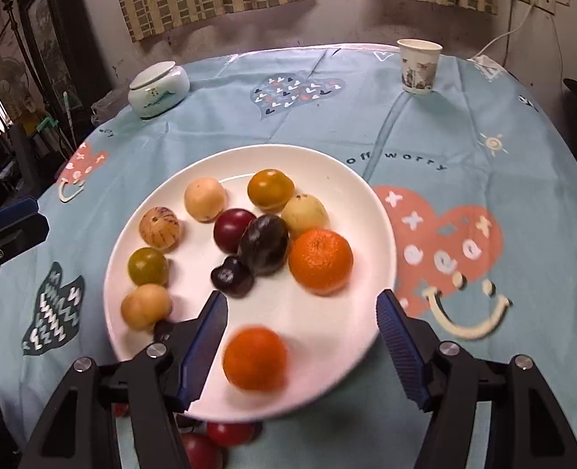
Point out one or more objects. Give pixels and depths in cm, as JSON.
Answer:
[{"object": "blurred orange", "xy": [255, 359], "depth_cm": 14.8}, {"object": "white plate", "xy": [379, 210], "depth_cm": 20.5}, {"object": "dark plum", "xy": [264, 245], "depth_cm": 19.3}]

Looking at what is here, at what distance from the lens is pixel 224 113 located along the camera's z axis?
41.6 centimetres

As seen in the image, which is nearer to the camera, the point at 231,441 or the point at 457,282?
the point at 231,441

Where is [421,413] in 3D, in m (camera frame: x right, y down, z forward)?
(0.089, 0.124, 0.143)

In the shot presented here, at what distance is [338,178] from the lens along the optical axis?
0.24 meters

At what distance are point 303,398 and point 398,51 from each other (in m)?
0.62

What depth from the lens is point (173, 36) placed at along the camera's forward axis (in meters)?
0.98

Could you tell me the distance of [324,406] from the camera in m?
0.16

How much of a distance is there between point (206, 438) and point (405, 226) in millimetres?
234

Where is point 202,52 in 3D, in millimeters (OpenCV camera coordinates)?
(-413, -840, 1031)

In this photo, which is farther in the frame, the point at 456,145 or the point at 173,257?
the point at 456,145

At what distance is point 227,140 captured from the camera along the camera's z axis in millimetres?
362

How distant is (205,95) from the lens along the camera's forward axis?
0.48 meters

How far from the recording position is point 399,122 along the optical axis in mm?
321

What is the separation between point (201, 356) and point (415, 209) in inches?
8.83

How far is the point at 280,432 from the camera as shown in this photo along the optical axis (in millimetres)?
155

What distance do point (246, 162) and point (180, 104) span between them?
1.065ft

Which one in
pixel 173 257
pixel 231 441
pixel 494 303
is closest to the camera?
pixel 231 441
